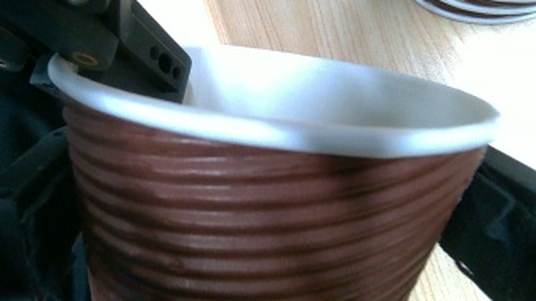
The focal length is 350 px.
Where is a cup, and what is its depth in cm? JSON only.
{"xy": [272, 191], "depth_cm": 5.1}
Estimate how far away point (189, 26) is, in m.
0.201
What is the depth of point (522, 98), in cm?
14.9
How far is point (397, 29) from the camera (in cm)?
16.6
